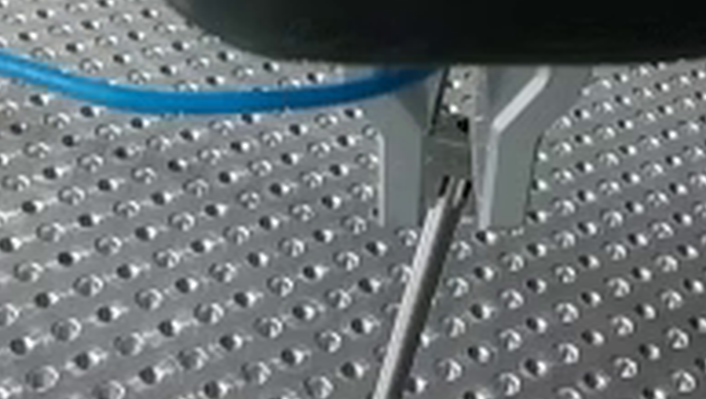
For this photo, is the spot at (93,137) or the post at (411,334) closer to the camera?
the post at (411,334)

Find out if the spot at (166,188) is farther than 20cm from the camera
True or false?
true

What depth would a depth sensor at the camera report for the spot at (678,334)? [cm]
40.2cm

